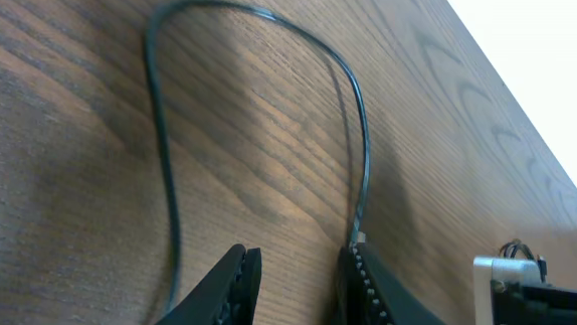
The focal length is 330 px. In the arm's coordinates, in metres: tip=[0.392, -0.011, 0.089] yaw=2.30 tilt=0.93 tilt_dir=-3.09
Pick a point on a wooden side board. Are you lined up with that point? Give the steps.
Wooden side board: pixel (473, 189)
Spot straight below the gripper: (176, 242)
Gap right in the picture ≈ 0.353 m
Gap up in the picture ≈ 0.048 m
Picture right, in the arm's axes = (cos(yaw), sin(yaw)) = (cos(2.30), sin(2.30)) = (-0.666, 0.746)
Picture up, in the arm's axes = (-sin(yaw), cos(yaw)) = (-0.746, -0.666)
Move = gap right × picture right + gap up × picture up = 0.353 × (-0.666, 0.746) + 0.048 × (-0.746, -0.666) = (-0.271, 0.231) m
New position = tip + move = (0.392, -0.011) + (-0.271, 0.231) = (0.121, 0.220) m
Length of the move = √((-0.271)² + 0.231²) = 0.356 m
Lined up (within 0.02 m)? 0.356 ≥ 0.02, so no
